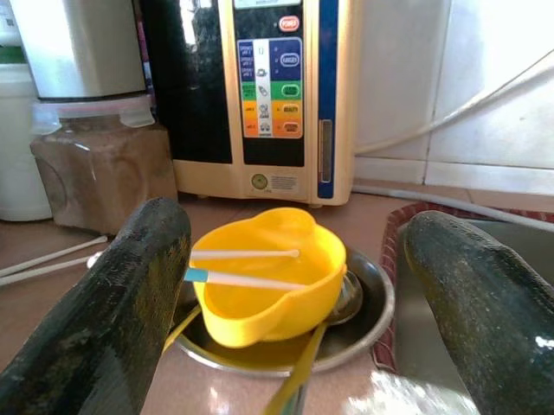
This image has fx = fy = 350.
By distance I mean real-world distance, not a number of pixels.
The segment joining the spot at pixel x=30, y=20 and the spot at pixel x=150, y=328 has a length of 38.7 centimetres.
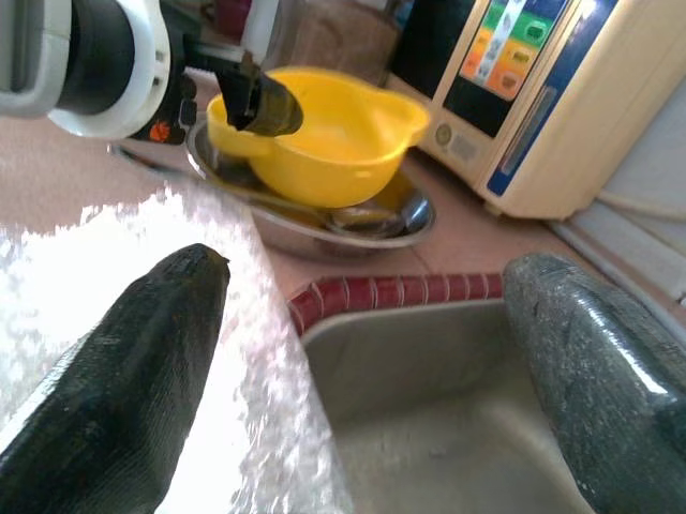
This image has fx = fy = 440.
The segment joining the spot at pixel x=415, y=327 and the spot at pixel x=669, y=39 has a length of 28.4 centimetres.
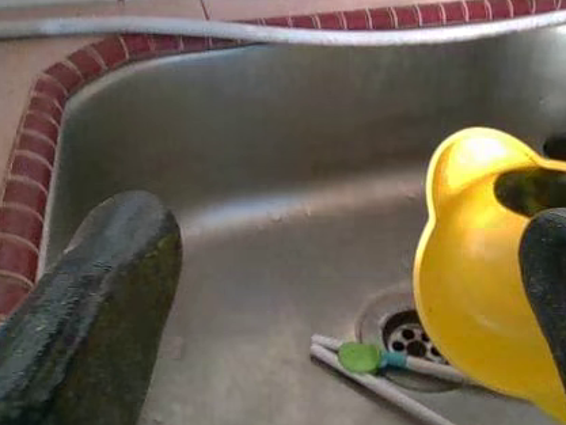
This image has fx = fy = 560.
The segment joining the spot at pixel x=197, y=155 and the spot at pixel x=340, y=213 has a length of 12.9 centimetres.
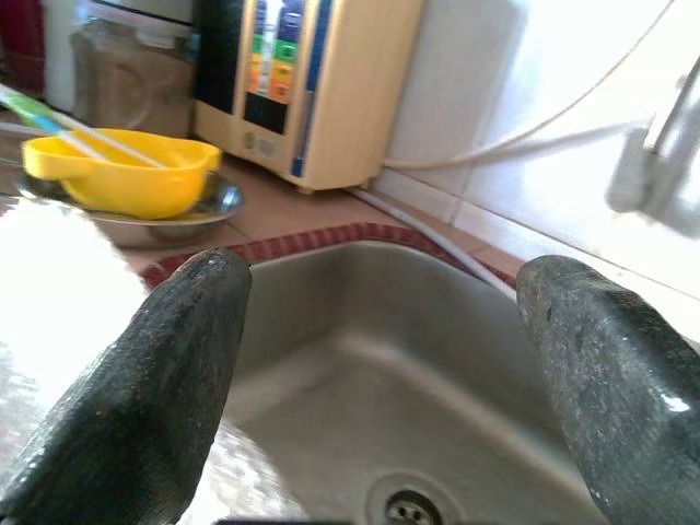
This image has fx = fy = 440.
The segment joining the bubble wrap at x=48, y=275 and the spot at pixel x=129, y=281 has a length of 4.1 centimetres.
